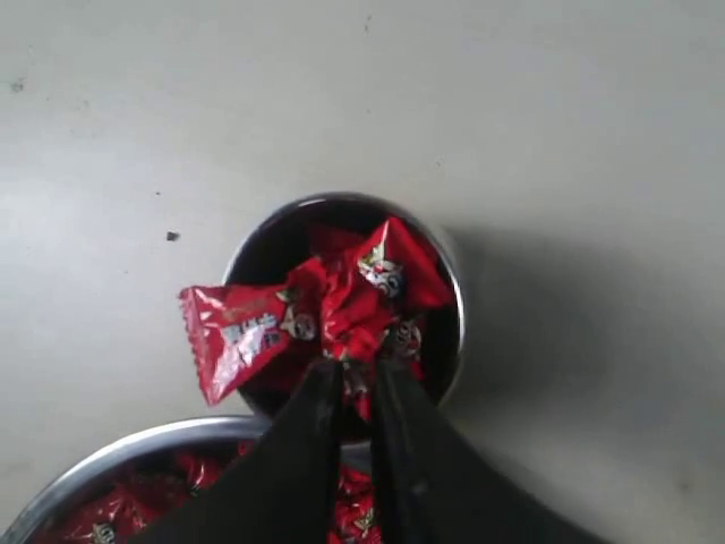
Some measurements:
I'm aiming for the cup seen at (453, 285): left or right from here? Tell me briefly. Right for the cup seen at (453, 285).
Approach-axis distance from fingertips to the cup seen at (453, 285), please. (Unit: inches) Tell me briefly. Roughly 1.1 in ahead of the tips.
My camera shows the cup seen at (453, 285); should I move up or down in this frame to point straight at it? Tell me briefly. Up from the camera's view.
